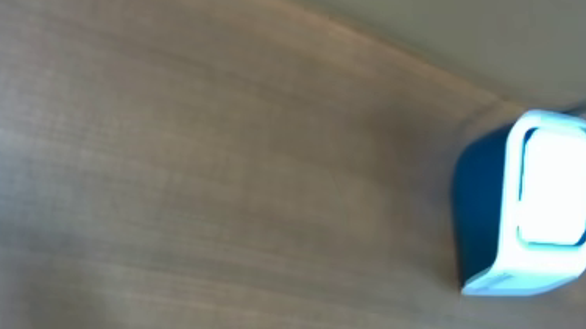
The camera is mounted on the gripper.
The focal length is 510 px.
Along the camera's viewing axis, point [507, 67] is 45.0 cm out.
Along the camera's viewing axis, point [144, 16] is 37.5 cm out.
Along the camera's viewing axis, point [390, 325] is 34.8 cm out.
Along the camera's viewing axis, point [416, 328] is 35.4 cm out.
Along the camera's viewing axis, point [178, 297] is 30.8 cm out.
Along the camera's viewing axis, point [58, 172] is 31.3 cm out.
